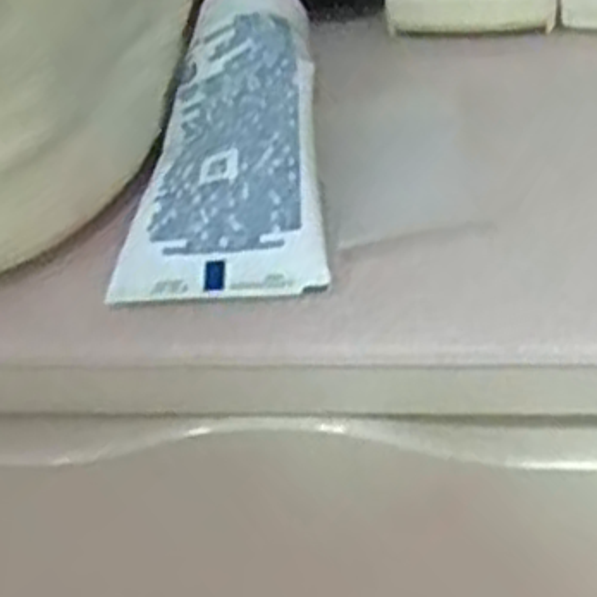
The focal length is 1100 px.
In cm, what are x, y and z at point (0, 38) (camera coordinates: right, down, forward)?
(-7.0, -6.1, 26.3)

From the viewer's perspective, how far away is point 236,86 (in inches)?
11.78

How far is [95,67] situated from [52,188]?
0.03m

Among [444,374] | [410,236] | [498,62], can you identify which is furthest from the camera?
[498,62]

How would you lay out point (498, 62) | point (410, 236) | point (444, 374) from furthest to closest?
point (498, 62), point (410, 236), point (444, 374)

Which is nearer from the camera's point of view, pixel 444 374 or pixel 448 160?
pixel 444 374

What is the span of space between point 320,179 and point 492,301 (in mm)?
53

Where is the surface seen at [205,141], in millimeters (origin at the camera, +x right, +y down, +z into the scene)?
(-25, -42, 293)

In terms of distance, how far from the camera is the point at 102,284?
0.880 feet

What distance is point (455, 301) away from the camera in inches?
10.17

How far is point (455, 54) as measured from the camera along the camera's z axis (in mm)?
336

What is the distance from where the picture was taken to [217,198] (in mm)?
276

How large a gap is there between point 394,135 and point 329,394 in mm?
79

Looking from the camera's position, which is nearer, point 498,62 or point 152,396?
point 152,396

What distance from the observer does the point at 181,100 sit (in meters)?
0.31

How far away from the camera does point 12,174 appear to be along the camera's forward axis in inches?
10.44

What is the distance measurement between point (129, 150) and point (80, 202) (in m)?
0.02

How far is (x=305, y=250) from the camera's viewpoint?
0.27 metres

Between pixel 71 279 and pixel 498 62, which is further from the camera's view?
pixel 498 62

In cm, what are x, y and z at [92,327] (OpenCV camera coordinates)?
(-4.9, 0.7, 26.1)

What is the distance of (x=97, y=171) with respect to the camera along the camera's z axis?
292mm

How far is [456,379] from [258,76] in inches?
4.08

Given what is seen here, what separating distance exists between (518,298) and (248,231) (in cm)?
6.8
